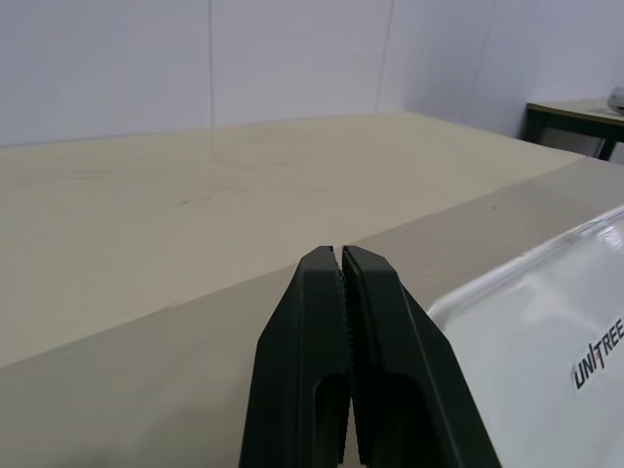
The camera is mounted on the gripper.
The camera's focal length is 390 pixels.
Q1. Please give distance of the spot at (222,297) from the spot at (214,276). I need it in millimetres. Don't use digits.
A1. Twenty-four millimetres.

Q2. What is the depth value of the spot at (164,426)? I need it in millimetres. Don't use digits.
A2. One hundred forty-six millimetres.

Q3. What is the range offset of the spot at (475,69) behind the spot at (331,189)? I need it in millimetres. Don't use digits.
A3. Five hundred nine millimetres.

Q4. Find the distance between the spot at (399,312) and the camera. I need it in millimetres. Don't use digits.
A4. Sixty-eight millimetres.

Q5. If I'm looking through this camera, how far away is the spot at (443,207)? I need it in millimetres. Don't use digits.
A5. Four hundred fifteen millimetres.

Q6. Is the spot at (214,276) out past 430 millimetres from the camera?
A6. No.

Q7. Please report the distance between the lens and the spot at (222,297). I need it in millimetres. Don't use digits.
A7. Two hundred twenty-eight millimetres.

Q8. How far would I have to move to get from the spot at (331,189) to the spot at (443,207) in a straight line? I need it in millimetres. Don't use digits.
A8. One hundred twenty-one millimetres.

